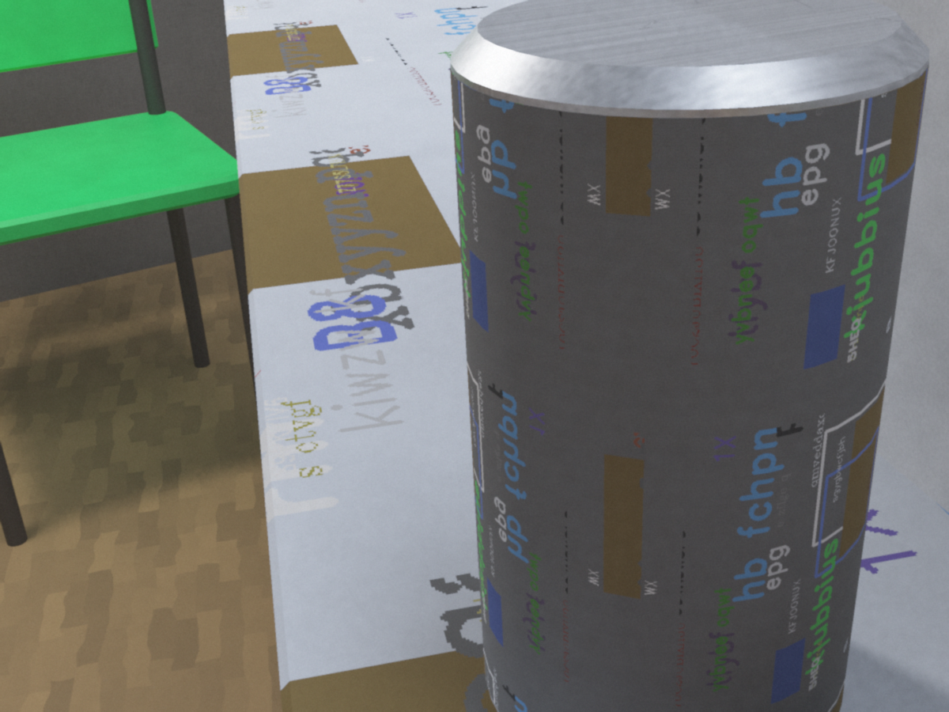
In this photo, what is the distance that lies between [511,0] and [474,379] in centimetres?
73.5

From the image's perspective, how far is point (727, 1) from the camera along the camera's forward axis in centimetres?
16.7

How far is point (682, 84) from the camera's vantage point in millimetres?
132

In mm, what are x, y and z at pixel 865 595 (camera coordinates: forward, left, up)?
(232, -81, -49)

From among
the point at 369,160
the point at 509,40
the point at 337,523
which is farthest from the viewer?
the point at 369,160

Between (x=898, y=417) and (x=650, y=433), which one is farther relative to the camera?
(x=898, y=417)

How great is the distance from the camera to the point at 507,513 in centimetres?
17.5

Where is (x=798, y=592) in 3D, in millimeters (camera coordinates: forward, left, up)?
(168, -48, -35)

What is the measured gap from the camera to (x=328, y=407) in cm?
31.3

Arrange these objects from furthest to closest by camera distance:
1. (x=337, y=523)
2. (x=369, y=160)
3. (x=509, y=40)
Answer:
(x=369, y=160) > (x=337, y=523) > (x=509, y=40)

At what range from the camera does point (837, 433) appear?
0.158 metres

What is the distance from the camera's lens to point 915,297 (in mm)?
254

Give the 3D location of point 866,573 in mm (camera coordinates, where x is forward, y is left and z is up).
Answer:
(238, -83, -46)

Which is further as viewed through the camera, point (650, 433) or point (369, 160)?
point (369, 160)

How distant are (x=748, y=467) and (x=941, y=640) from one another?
93 millimetres

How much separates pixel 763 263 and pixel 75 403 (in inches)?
75.86

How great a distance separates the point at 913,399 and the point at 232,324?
1999 millimetres

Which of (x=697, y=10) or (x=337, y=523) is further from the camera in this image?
(x=337, y=523)

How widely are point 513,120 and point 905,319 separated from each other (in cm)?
15.1

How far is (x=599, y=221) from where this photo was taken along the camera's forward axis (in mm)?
141

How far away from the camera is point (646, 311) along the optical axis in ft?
0.472

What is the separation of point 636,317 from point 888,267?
3.7 cm

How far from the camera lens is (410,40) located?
2.435ft
